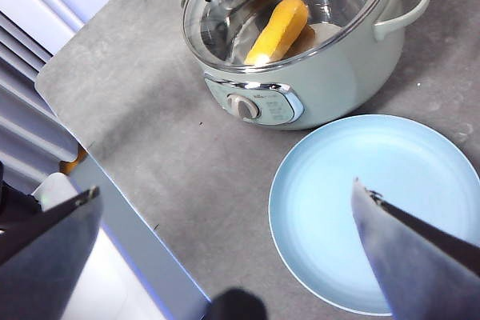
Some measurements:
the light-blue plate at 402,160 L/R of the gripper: right
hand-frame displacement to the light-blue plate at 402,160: right by 0.180 m, then down by 0.097 m, then forward by 0.224 m
